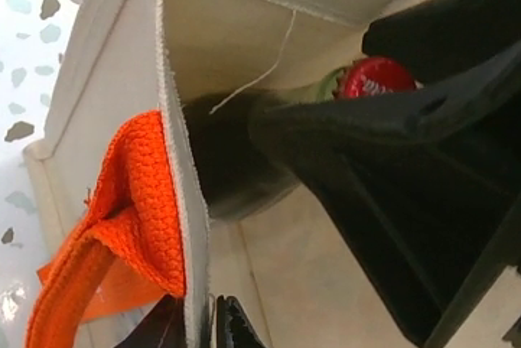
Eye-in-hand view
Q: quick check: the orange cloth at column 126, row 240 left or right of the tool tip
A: left
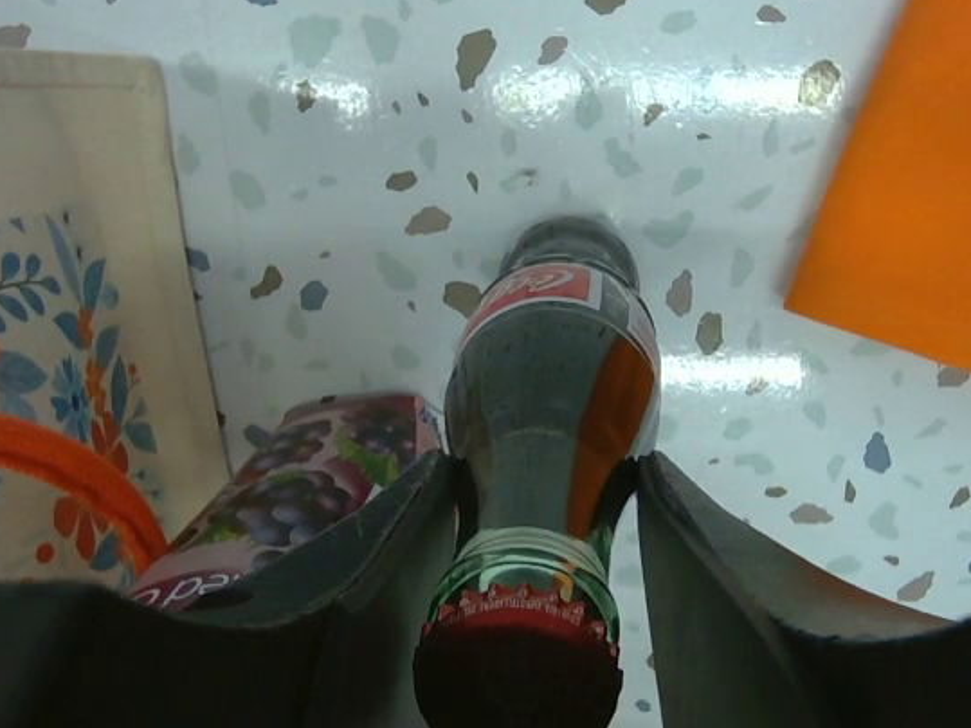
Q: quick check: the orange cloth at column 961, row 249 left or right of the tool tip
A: right
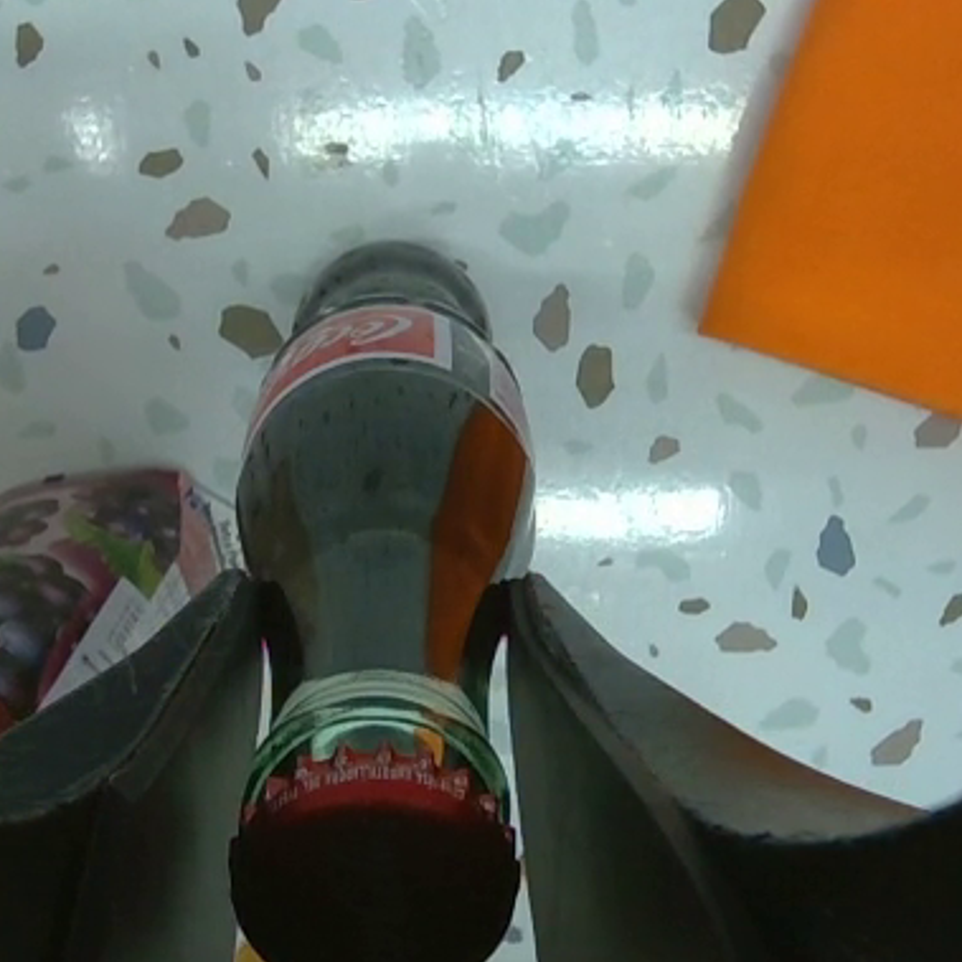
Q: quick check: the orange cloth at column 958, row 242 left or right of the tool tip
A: right
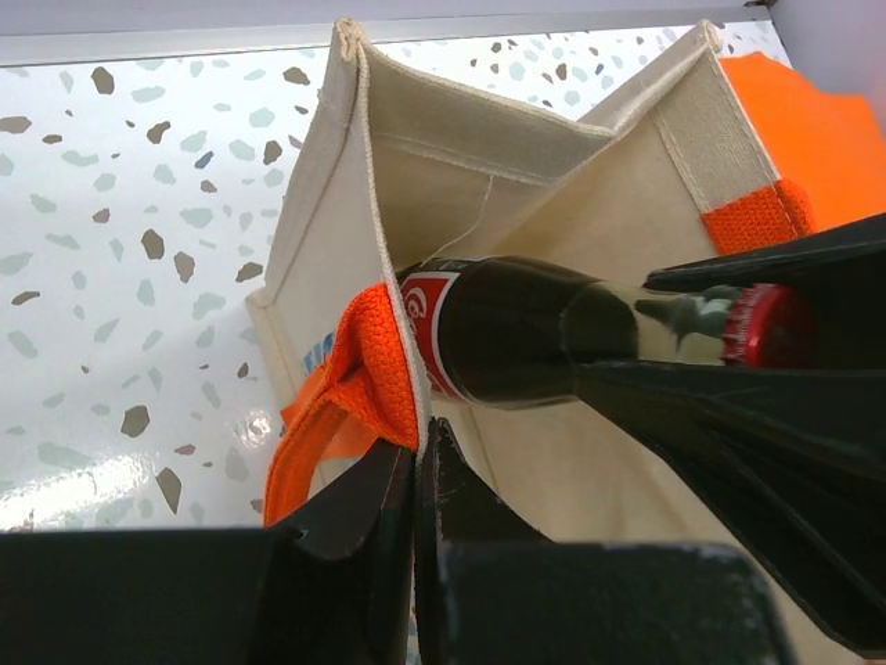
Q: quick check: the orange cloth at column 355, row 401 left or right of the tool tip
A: left
